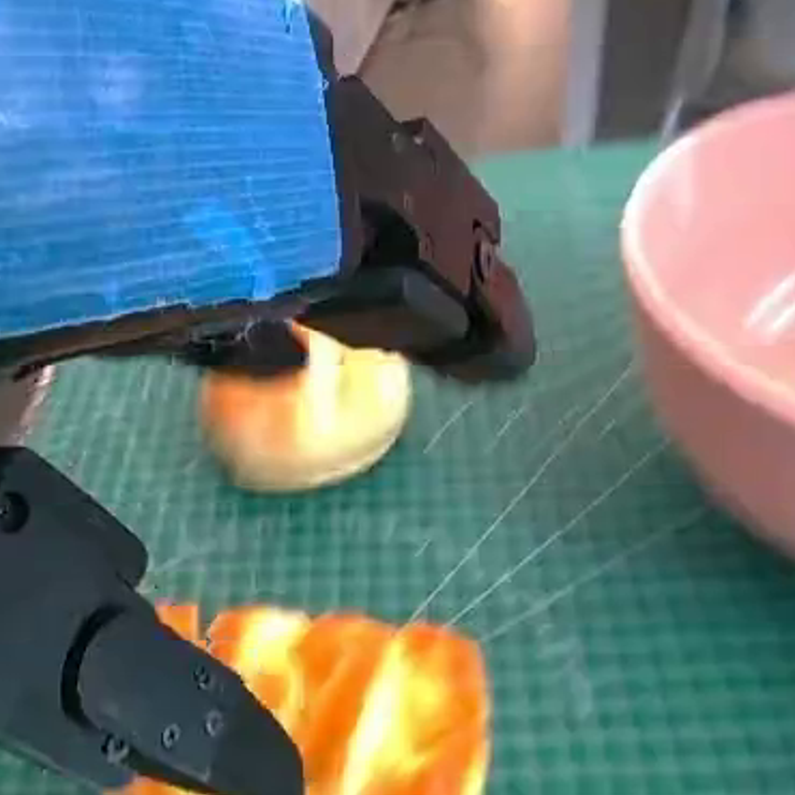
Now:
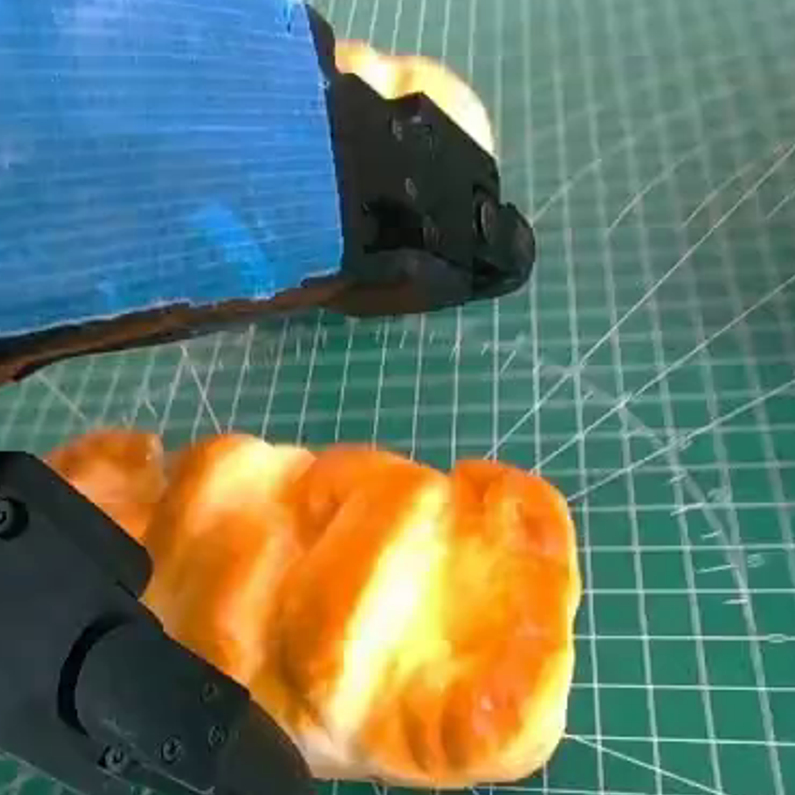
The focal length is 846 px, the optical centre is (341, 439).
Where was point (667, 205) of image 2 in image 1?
[528, 430]
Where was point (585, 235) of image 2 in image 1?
[473, 452]
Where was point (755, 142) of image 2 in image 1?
[585, 385]
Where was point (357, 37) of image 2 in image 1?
hidden
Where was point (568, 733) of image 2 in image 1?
out of view
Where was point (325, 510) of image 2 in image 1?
[329, 659]
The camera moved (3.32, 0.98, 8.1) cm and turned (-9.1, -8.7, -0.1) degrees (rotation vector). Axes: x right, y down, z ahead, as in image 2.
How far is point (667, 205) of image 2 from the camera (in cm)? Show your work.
In image 1: (528, 430)
Lens distortion: small
Without the rotation = (528, 430) rotated by (9.1, 8.7, 0.1) degrees = (673, 291)
Disparity in y = 291 − 205 = 86 px
Pixels from centre = 291 − 439 = -148 px
Depth = (focal length × move down − pixels from centre × move ahead) ÷ disparity = (846 × 0.98 − (-148) × 8.1) ÷ 86 = (829.08 − (-1198.8)) ÷ 86 = 2027.88 ÷ 86 = 23.6 cm
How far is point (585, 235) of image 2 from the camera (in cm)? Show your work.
In image 1: (473, 452)
Lens distortion: small
Without the rotation = (473, 452) rotated by (9.1, 8.7, 0.1) degrees = (611, 315)
Disparity in y = 315 − 235 = 80 px
Pixels from centre = 315 − 439 = -124 px
Depth = (focal length × move down − pixels from centre × move ahead) ÷ disparity = (846 × 0.98 − (-124) × 8.1) ÷ 80 = (829.08 − (-1004.4)) ÷ 80 = 1833.48 ÷ 80 = 22.9 cm
